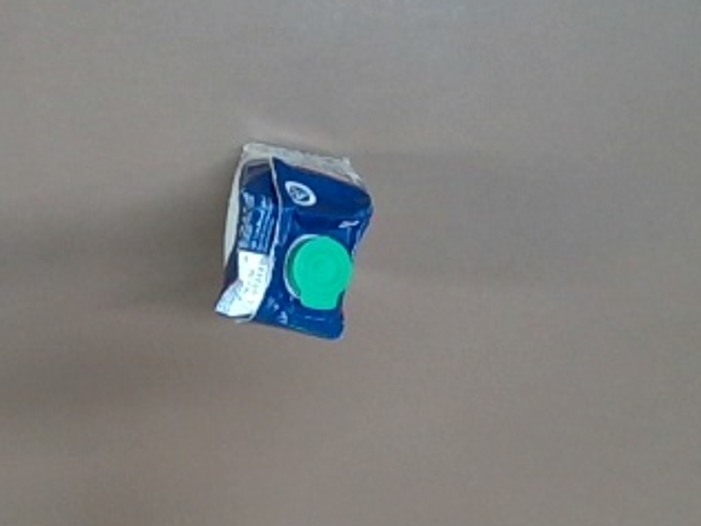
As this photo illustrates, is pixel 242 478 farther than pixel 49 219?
Yes

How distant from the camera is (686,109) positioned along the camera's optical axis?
2.064 feet

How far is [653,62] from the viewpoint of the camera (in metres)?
0.620

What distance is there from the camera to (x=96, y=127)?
1.930 feet

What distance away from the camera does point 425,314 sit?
642mm

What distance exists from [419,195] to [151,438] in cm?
27.1

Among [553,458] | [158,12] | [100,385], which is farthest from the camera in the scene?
[553,458]

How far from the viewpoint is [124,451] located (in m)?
0.641

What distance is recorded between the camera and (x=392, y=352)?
64.6cm

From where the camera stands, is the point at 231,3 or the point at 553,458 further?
the point at 553,458

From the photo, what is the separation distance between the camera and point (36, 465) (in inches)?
25.07

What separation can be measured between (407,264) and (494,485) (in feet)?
0.614

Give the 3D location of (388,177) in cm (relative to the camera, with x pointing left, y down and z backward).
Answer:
(-2.5, -6.0, -61.8)

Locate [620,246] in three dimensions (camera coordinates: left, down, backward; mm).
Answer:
(-189, -12, -646)

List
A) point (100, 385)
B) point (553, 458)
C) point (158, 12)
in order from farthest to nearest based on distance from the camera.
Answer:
point (553, 458) → point (100, 385) → point (158, 12)

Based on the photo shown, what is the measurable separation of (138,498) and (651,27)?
1.651 ft

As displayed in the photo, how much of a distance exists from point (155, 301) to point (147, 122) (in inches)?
5.16

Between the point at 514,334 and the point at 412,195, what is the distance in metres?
0.129

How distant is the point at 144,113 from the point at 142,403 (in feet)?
0.712

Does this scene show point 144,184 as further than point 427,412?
No

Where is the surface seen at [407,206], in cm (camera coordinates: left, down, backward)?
(-3.9, -4.0, -62.4)

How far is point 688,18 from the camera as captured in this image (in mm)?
616

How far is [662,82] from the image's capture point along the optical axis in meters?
0.623
